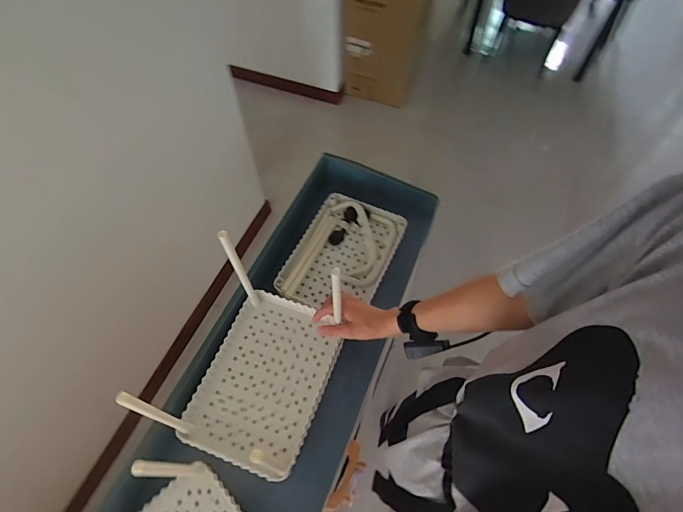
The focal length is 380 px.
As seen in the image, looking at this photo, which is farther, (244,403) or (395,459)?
(244,403)

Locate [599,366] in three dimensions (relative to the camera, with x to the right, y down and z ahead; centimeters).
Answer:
(18.5, 8.0, 27.7)

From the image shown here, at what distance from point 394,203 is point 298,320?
1.284 feet

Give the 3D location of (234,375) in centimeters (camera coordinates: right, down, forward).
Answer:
(-19.6, 21.9, 70.6)

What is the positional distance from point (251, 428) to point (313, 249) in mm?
392

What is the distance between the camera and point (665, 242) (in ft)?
0.900

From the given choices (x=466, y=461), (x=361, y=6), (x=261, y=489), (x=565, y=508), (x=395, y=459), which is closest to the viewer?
(x=565, y=508)

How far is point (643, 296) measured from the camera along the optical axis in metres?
0.269

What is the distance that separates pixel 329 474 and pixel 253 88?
2.526 meters

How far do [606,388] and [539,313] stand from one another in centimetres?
17.6

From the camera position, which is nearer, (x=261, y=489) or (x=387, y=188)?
(x=261, y=489)

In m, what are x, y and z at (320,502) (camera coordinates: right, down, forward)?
(-0.034, 0.402, 0.629)

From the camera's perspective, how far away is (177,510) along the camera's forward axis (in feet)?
2.049

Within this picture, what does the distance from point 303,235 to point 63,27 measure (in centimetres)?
90.3

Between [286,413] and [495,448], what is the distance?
0.407 metres

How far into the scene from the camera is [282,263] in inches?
32.70

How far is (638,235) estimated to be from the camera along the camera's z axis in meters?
0.309

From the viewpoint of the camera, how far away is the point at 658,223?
0.295m

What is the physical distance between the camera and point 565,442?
283 millimetres

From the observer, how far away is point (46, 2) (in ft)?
3.300

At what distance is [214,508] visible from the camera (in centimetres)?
62.7

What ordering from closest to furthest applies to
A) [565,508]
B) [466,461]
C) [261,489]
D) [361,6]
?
[565,508]
[466,461]
[261,489]
[361,6]

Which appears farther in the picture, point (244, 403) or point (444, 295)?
point (244, 403)
